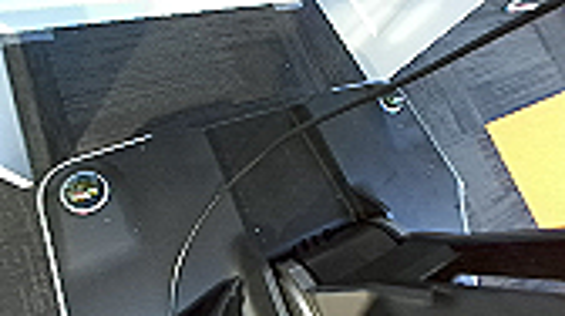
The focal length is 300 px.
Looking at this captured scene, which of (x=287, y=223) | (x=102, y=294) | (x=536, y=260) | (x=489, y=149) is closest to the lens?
(x=536, y=260)

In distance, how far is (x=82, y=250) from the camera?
36.0 cm

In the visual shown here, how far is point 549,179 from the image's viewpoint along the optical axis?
1.13 meters

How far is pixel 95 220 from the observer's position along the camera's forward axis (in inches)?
14.79

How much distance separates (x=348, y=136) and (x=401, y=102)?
0.15 meters

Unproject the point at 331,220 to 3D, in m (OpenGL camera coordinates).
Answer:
(0.086, -0.088, -0.494)

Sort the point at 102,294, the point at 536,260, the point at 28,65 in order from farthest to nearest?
1. the point at 28,65
2. the point at 102,294
3. the point at 536,260

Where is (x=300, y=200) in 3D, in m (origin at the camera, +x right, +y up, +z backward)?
(0.037, -0.055, -0.498)

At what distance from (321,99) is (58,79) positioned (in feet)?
1.88

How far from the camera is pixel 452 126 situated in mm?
1052

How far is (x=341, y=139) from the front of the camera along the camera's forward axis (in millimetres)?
538

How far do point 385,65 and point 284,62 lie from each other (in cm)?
28.2

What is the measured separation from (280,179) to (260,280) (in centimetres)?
17.4

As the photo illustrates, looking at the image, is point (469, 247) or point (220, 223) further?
point (220, 223)

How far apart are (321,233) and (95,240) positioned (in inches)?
12.25

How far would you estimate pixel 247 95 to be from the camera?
31.87 inches

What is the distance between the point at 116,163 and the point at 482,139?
1176 mm

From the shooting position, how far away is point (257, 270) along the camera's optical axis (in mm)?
398

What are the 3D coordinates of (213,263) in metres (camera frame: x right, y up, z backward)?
(-0.085, -0.128, -0.395)

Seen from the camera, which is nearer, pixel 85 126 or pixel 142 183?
pixel 142 183

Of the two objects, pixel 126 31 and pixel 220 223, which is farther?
pixel 126 31

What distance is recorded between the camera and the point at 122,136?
672mm

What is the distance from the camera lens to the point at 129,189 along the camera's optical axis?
403 mm
